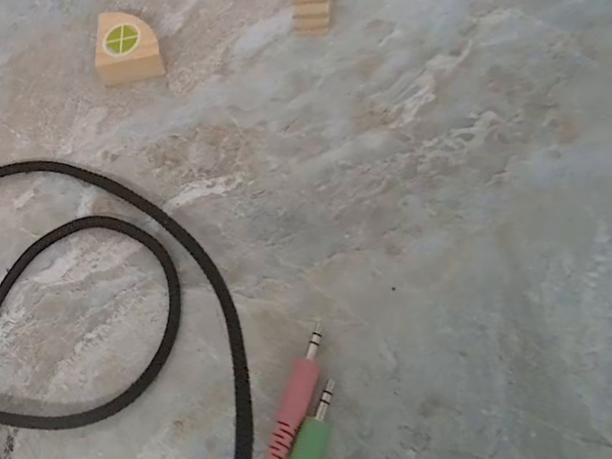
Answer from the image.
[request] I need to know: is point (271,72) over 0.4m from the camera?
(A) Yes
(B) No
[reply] (B)
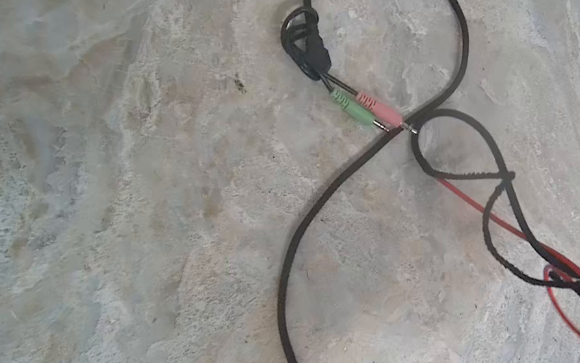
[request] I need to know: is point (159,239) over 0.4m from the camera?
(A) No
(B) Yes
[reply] (A)
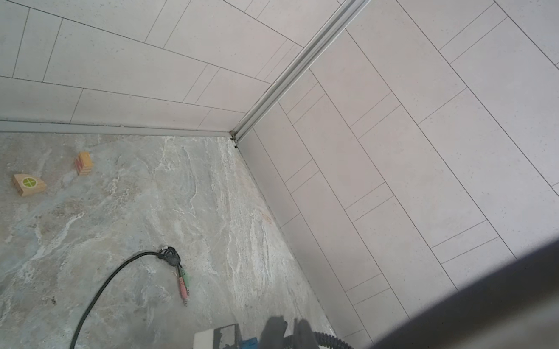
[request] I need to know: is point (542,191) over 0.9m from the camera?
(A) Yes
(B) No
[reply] (B)
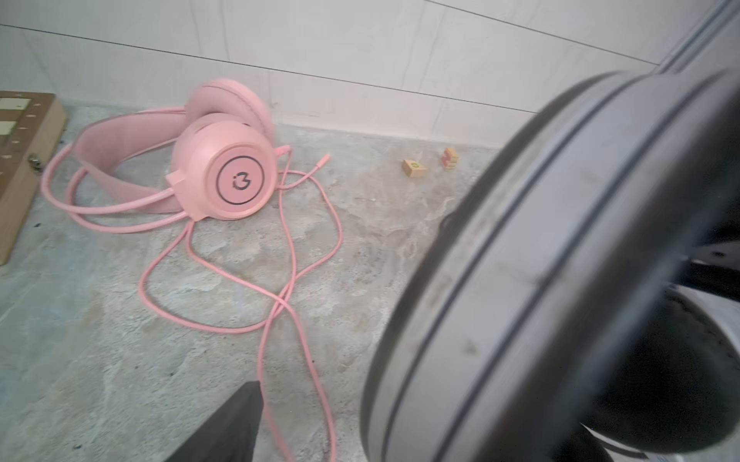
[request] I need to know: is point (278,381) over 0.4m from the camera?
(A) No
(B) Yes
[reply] (A)
